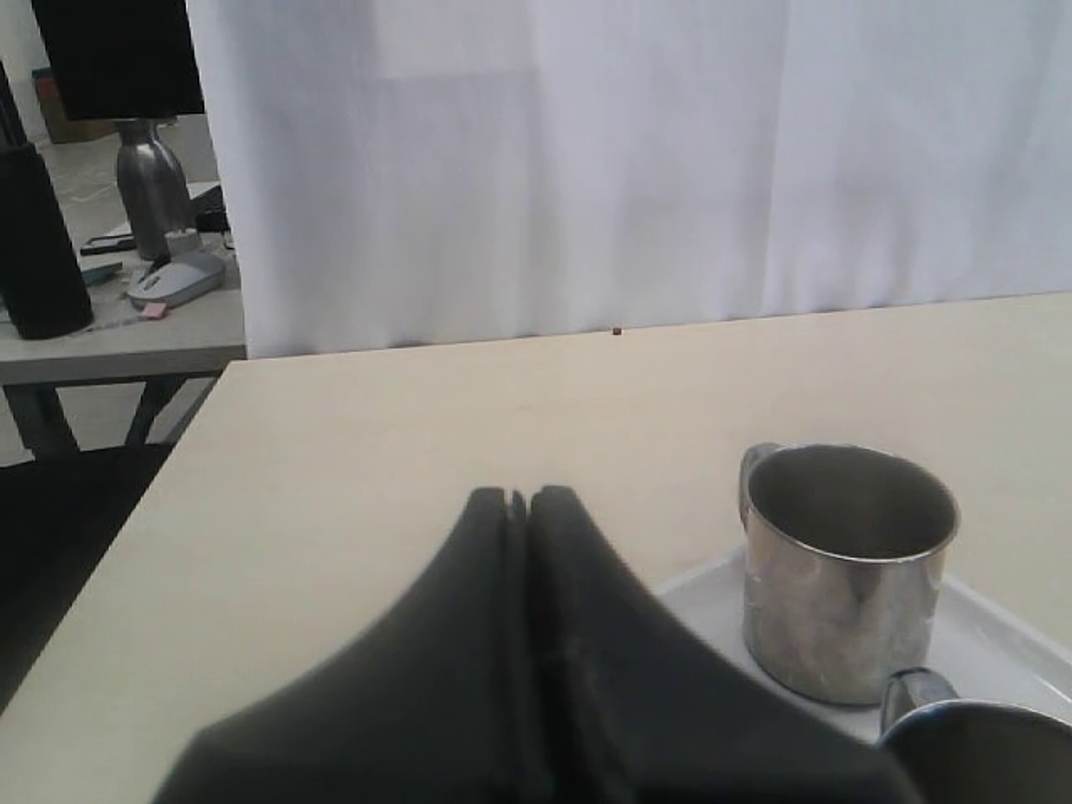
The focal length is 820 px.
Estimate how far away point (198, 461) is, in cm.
58.2
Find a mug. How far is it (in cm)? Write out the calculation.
Location: (850, 526)
Endpoints: (848, 446), (848, 704)
Span in the image = 704 − 446 = 258 px
Physical span ≈ 10.9 cm
Distance from the camera = focal length × physical span ÷ span in the image = 820 × 10.9 ÷ 258 = 34.6 cm
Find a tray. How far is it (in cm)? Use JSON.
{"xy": [992, 654], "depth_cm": 37.1}
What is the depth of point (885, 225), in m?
0.671
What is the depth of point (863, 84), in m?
0.613
